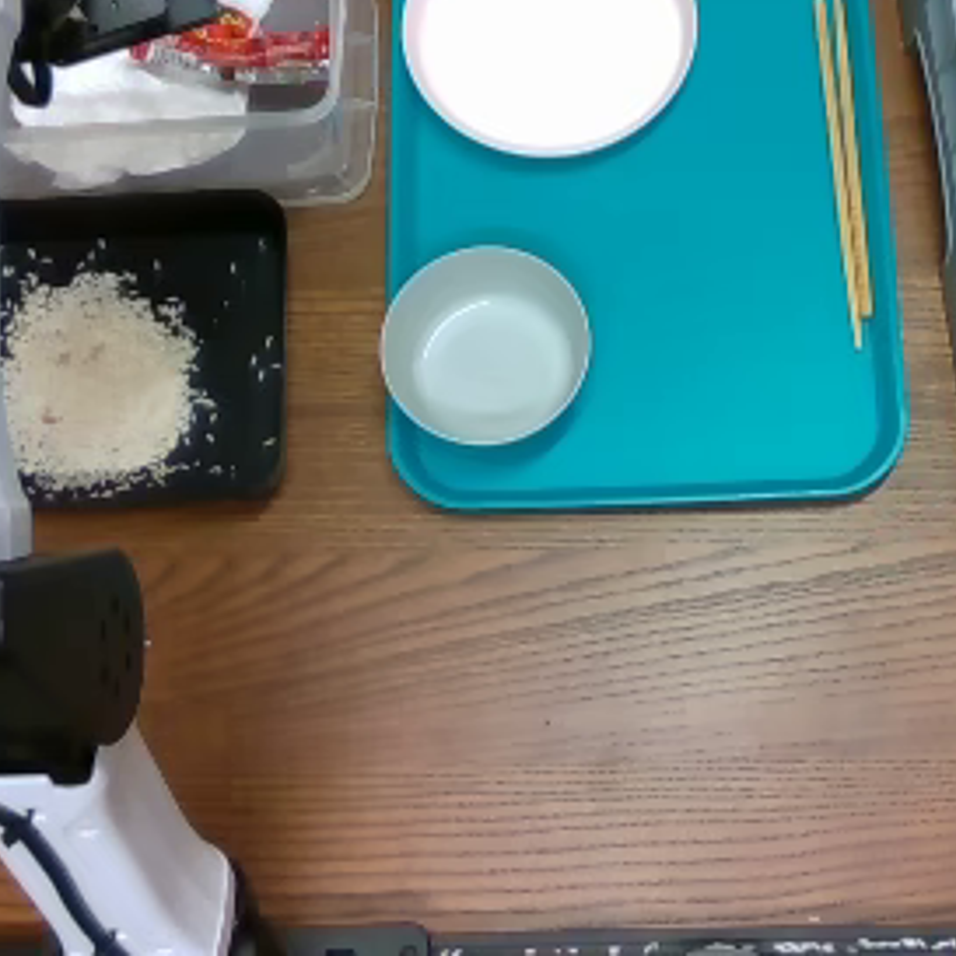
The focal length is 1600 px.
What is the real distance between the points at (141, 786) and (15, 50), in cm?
28.5
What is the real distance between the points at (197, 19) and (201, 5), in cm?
0.6
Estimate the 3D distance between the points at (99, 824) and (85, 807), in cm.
1.8
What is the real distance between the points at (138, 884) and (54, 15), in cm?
32.4
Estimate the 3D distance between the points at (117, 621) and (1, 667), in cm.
8.1
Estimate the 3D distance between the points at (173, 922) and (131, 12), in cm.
35.9
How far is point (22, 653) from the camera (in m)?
0.431
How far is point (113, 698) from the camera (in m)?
0.504
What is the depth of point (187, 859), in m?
0.651
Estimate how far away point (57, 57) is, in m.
0.628
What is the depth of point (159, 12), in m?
0.633
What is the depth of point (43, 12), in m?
0.581
